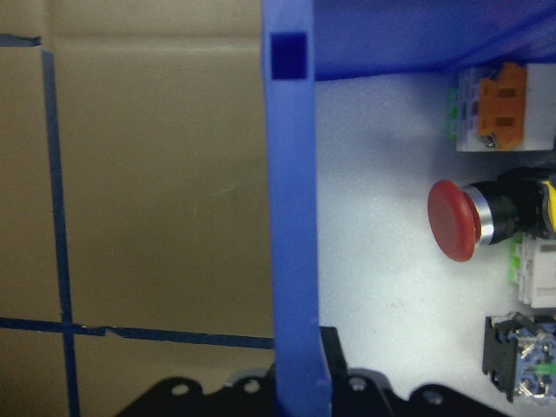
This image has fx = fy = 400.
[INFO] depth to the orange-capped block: 23.6 centimeters
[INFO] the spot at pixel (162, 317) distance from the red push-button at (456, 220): 24.5 centimeters
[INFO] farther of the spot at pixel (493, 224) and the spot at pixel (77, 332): The spot at pixel (77, 332)
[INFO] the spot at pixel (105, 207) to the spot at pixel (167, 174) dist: 6.0 centimeters
